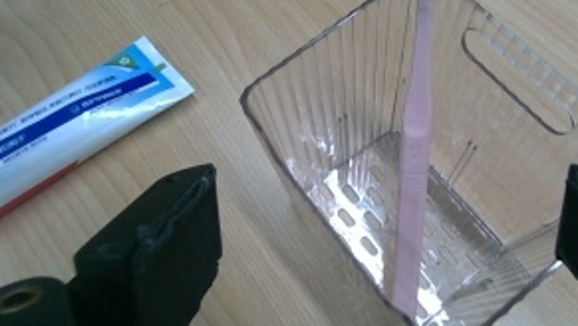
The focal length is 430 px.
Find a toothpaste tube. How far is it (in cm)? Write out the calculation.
Pixel: (34, 148)
Opposite edges: (24, 112), (62, 173)
Span in pixels = √((62 - 24)² + (173 - 112)²) = 72 px
Actual span ≈ 4.0 cm
Depth = focal length × actual span / span in pixels = 430 × 4.0 / 72 = 23.9 cm
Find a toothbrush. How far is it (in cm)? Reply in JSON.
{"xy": [414, 177], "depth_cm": 18.3}
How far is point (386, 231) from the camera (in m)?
0.24
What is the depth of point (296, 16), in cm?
30.5
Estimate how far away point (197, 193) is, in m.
0.08
